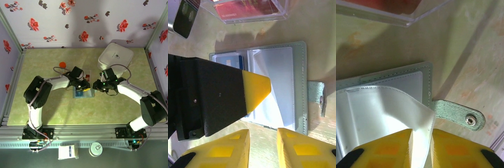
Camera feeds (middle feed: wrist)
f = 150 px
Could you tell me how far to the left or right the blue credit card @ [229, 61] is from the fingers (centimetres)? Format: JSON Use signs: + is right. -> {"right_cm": -4.6}
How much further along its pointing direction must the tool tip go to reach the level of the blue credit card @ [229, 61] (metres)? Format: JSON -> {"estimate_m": 0.129}
